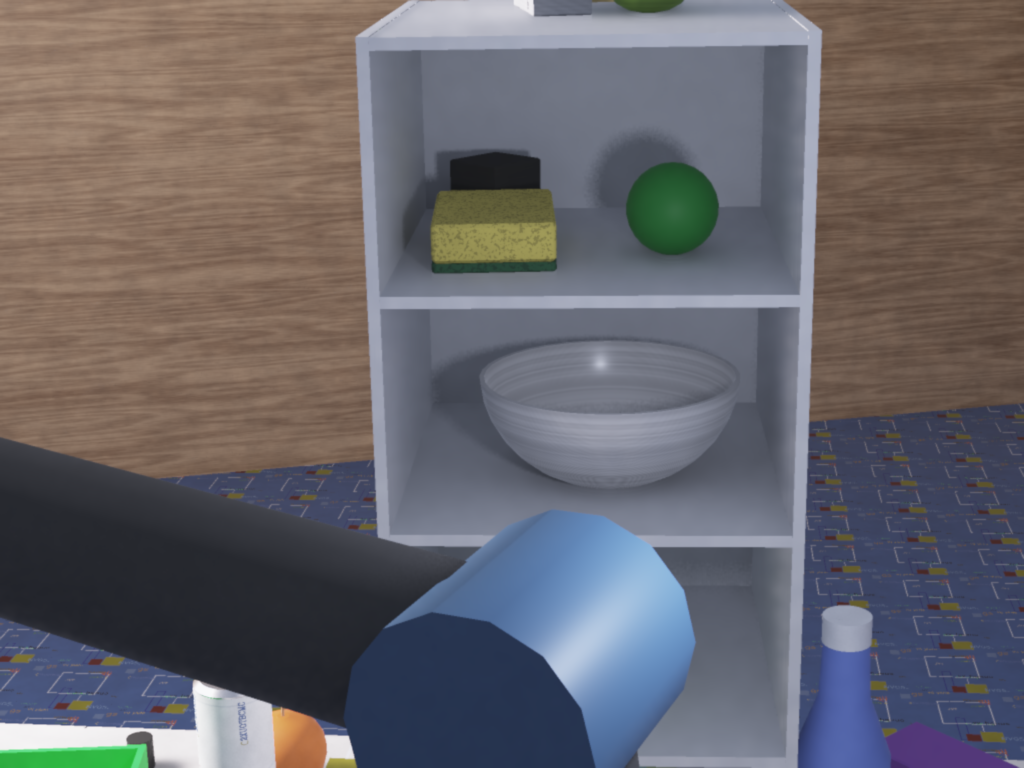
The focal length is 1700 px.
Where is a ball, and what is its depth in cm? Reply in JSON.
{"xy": [672, 208], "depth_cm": 101.7}
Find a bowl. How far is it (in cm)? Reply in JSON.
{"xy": [610, 389], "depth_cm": 116.2}
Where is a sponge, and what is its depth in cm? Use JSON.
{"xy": [493, 231], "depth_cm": 100.6}
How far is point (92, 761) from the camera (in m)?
1.203
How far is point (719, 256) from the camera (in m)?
1.044
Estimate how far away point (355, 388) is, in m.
4.372
